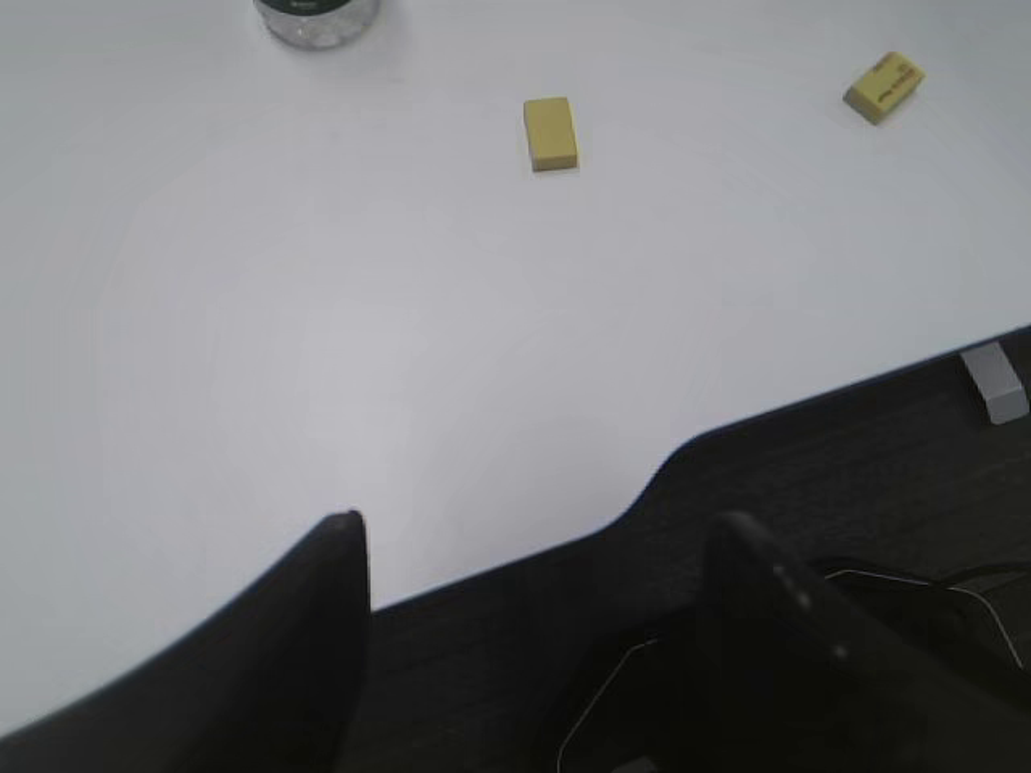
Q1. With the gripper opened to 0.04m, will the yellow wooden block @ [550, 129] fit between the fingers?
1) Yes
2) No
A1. 1

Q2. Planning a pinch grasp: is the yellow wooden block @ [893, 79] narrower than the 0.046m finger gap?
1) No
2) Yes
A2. 2

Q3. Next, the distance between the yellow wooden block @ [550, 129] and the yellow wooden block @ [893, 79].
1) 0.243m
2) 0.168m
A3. 2

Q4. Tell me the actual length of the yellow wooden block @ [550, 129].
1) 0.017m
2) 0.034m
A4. 2

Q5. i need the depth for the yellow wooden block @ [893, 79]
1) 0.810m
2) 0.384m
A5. 2

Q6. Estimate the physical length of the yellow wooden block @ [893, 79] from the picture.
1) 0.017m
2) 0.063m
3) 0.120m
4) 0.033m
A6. 4

